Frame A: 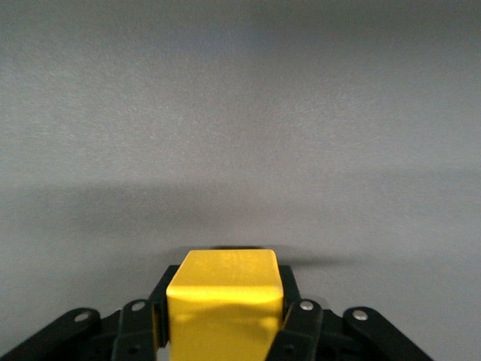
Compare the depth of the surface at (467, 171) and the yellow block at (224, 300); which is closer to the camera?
the yellow block at (224, 300)

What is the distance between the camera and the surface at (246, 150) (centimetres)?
about 17.3 cm

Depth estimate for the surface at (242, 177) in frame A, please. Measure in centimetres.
about 17.5 cm

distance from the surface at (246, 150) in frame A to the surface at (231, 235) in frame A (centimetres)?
about 5.3 cm

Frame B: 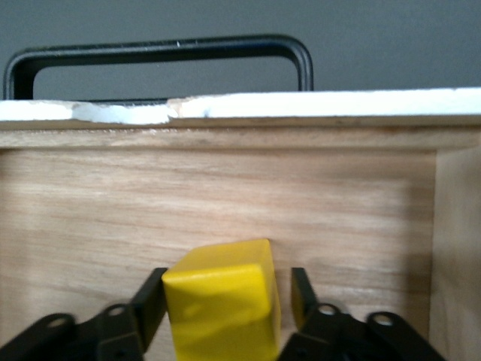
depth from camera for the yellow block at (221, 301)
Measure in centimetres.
about 13.4 cm

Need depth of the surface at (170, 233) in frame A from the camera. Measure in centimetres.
about 17.7 cm

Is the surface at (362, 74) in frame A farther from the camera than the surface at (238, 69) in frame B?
no

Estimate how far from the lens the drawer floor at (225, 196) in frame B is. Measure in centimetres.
about 18.9 cm

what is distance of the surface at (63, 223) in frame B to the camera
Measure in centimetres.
about 20.6 cm

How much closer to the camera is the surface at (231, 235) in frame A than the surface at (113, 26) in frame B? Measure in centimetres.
10.9 cm

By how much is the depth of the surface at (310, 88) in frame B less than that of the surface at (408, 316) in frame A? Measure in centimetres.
4.1 cm

